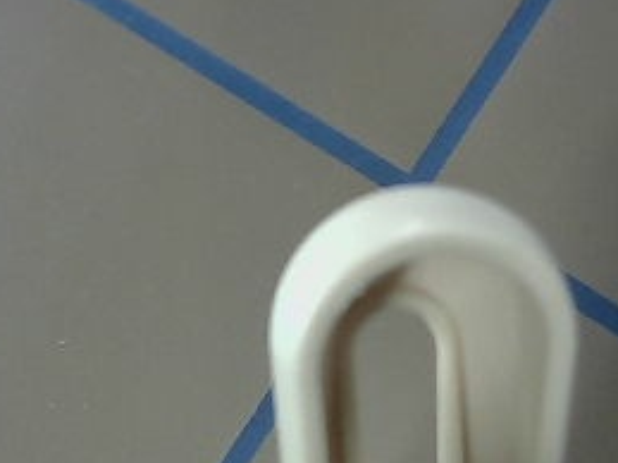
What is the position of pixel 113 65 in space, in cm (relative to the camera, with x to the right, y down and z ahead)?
(-8.1, -6.8, 47.5)

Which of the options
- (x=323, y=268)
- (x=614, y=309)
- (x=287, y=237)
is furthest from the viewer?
(x=287, y=237)

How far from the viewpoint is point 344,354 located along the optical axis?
4.62 inches

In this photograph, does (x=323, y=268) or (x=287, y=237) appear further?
(x=287, y=237)

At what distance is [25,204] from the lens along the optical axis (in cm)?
47.5

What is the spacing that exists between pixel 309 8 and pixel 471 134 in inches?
3.33

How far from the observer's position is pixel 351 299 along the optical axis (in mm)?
114

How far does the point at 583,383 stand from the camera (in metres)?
0.409

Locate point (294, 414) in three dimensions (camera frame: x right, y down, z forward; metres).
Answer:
(-0.002, 0.020, 0.119)

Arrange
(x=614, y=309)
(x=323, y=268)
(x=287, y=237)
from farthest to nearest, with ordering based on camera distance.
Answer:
(x=287, y=237)
(x=614, y=309)
(x=323, y=268)

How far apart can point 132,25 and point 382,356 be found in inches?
6.87

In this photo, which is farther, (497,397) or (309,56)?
(309,56)

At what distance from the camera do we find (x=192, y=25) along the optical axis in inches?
18.46

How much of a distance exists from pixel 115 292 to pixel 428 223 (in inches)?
14.20

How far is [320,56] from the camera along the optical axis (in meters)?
0.453

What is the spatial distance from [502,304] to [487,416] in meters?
0.016

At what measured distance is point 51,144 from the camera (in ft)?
1.561

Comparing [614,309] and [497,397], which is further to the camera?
[614,309]

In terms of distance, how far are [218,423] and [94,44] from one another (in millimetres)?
168

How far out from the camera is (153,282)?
0.456 meters

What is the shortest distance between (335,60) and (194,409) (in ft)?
0.492

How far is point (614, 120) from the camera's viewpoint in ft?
1.384

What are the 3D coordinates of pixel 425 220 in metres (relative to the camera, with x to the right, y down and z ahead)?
(0.012, -0.001, 0.111)
